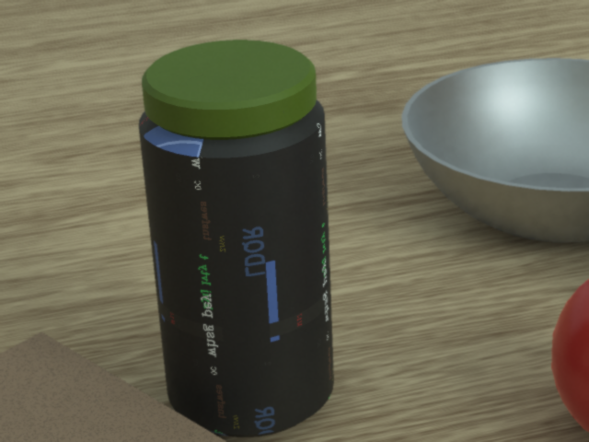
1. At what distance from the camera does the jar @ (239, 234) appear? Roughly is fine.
51 cm
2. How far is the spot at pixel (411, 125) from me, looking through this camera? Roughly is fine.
71 cm
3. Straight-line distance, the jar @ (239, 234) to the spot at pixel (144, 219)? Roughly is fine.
23 cm
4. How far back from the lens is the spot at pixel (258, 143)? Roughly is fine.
50 cm
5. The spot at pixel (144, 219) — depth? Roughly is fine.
73 cm
